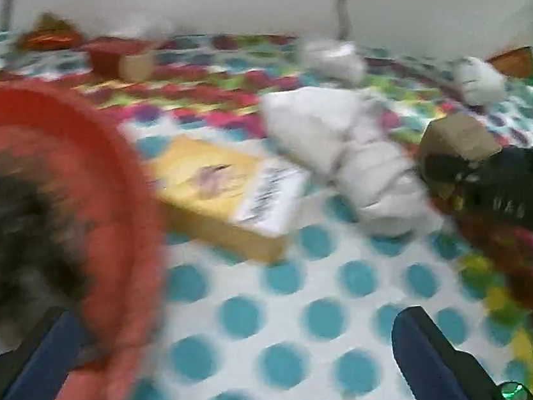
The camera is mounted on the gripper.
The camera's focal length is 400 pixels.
Query: What's the end-to-end length of the yellow box at <232, 199> in centimetres? No need to be exact. Digits only.
Result: 8
Query: Would you mind estimating how wide the yellow box at <232, 199> is in centimetres? No need to be exact. Digits only.
Result: 6
Query: quick check: the worn red round tray at <44, 123> or the yellow box at <232, 199> closer to cam?
Result: yellow box
